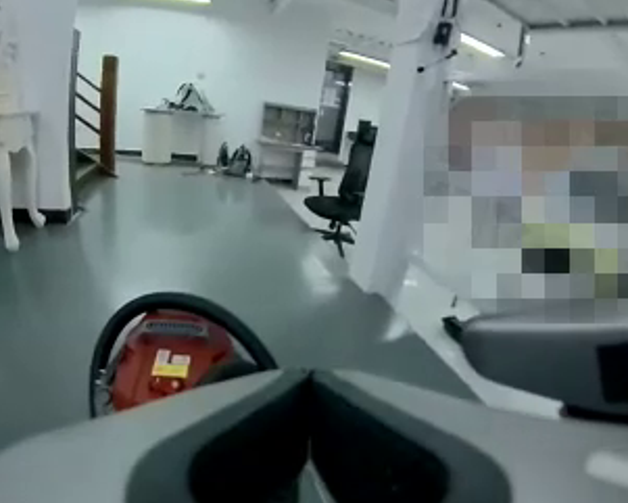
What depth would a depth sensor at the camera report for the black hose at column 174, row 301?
0.62 m
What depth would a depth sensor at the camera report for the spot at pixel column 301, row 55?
4.47 m
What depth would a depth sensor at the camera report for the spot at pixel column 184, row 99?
3.82 m
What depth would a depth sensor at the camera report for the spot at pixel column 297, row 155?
4.96 m
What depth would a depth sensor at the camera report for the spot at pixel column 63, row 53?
1.42 m
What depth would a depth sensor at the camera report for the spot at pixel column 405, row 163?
1.43 m
